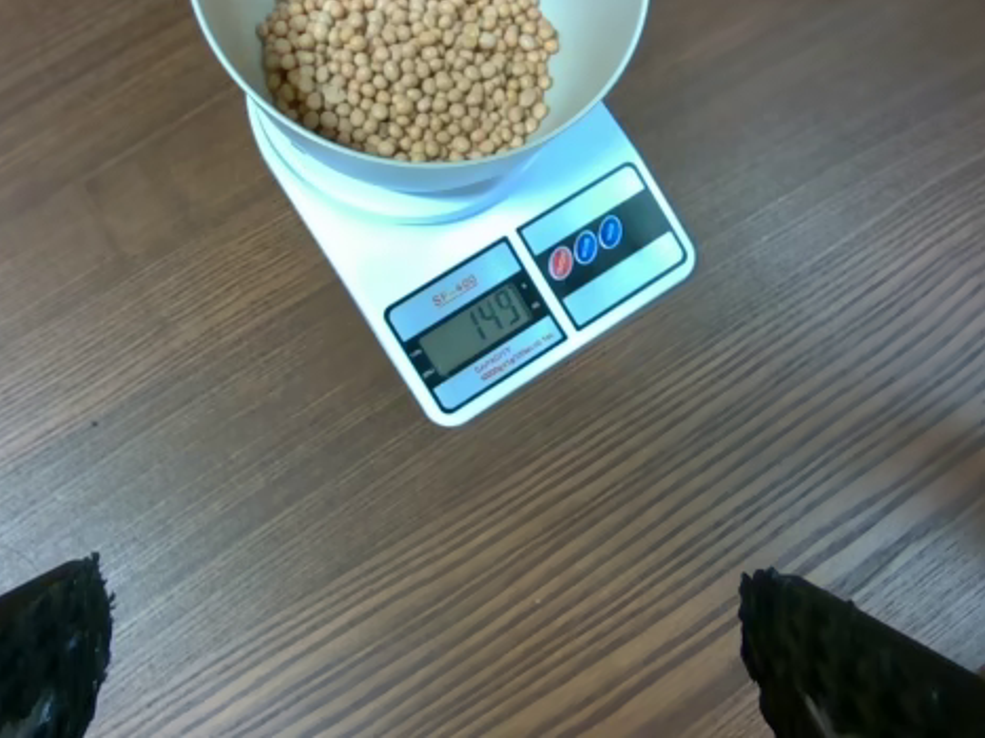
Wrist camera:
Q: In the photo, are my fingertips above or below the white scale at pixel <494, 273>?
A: below
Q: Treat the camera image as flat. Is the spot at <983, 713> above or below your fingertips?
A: below
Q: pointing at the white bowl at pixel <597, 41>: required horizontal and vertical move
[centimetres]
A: right: 6.2, up: 6.7
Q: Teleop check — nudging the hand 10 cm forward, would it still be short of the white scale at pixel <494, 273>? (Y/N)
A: Y
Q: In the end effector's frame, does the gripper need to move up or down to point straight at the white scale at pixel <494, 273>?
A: down
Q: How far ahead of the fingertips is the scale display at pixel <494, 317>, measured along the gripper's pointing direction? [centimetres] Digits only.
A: 22.0
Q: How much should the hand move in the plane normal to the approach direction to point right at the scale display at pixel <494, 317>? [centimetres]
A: right: 2.4, down: 4.8
